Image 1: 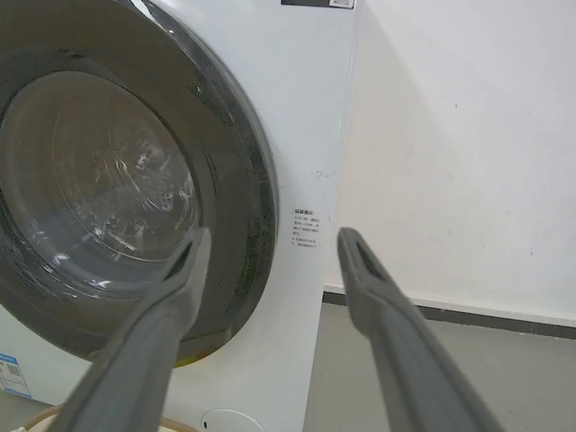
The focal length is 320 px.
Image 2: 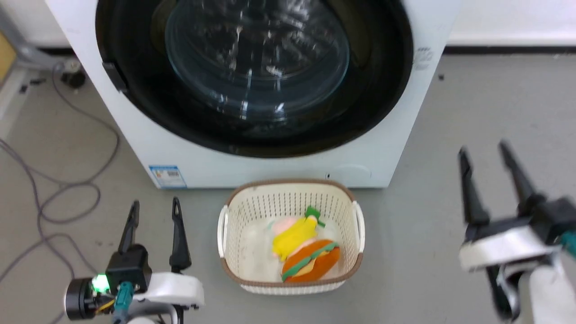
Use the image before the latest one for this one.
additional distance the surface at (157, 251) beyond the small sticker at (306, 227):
92 millimeters
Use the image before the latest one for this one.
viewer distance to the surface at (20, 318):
449 millimeters
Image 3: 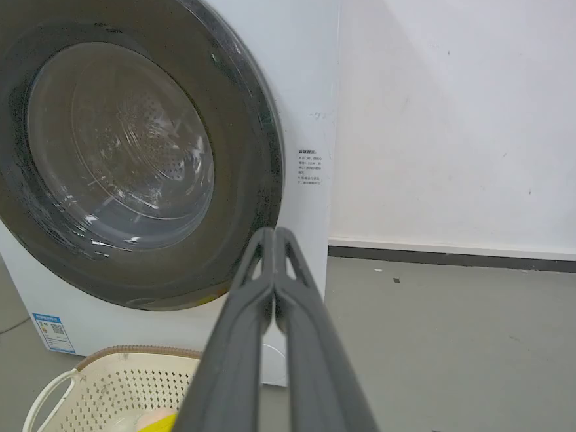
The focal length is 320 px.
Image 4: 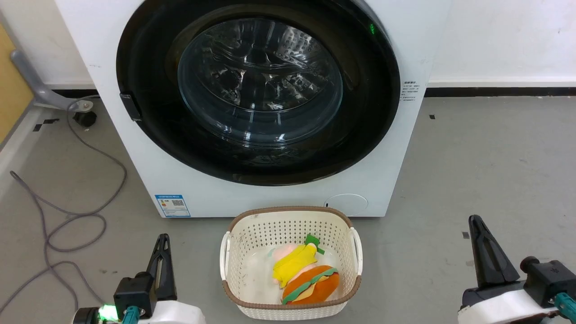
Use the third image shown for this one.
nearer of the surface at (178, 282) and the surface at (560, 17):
the surface at (178, 282)
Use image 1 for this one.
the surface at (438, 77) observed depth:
742 millimeters
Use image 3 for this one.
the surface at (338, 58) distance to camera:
361 millimeters
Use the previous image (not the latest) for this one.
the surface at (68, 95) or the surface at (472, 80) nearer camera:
the surface at (68, 95)
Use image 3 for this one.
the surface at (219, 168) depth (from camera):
415 millimeters
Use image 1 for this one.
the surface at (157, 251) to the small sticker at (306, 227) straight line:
235 millimeters
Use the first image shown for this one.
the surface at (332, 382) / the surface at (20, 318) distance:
625 millimeters
